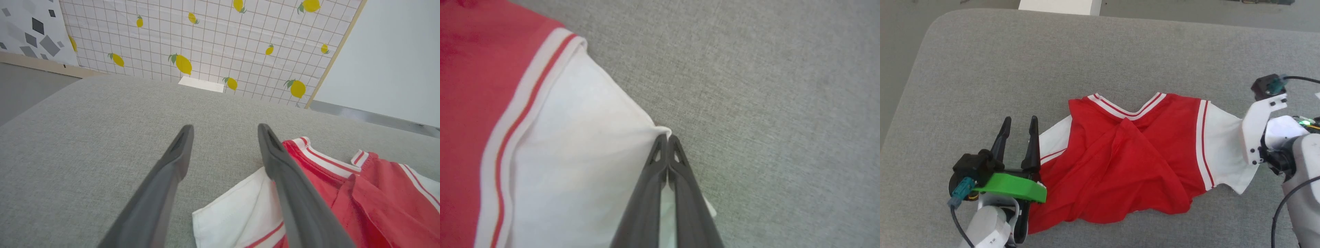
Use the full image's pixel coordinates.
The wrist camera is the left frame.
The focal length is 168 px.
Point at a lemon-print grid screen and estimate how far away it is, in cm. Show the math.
Location: (206, 45)
Opposite edges: (76, 54), (338, 54)
Apparent size = 338 - 76 = 262 px
Physical size ≈ 128.7 cm
Depth = focal length · physical size / apparent size = 168 · 128.7 / 262 = 82.5 cm
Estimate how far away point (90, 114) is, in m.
0.243
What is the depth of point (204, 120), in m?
0.266
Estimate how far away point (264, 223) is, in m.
0.153
